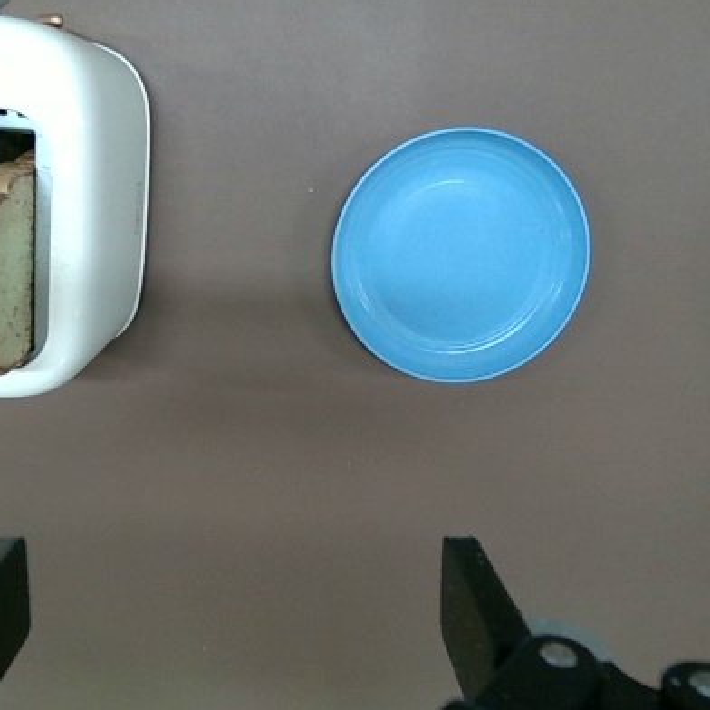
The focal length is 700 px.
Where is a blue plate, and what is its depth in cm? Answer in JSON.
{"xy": [460, 254], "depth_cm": 55.7}
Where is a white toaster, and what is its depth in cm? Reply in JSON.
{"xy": [96, 136], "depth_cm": 40.8}
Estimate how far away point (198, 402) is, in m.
0.589
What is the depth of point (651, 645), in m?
0.629
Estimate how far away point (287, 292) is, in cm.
56.9
